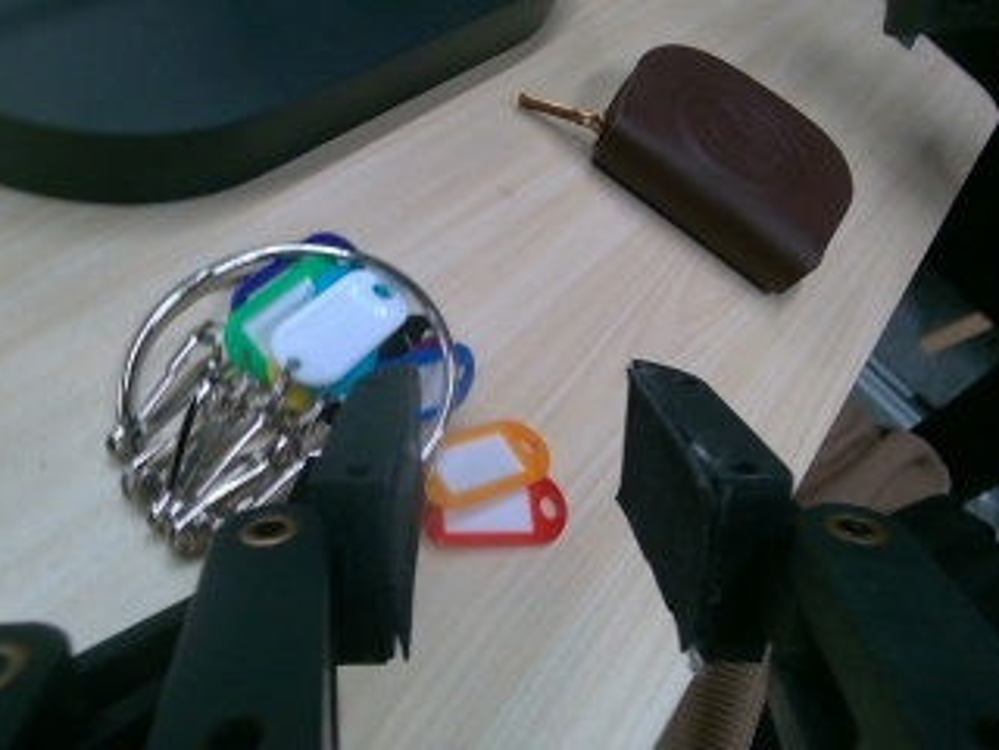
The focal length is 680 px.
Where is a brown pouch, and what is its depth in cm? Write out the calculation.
Location: (710, 148)
Opposite edges: (626, 85), (829, 236)
Apparent size = sqrt((829 - 626)^2 + (236 - 85)^2) = 253 px
True size: about 10.1 cm
Depth = focal length * true size / apparent size = 680 * 10.1 / 253 = 27.1 cm
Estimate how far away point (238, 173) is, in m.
0.207
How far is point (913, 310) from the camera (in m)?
1.381
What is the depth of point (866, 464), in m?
0.325
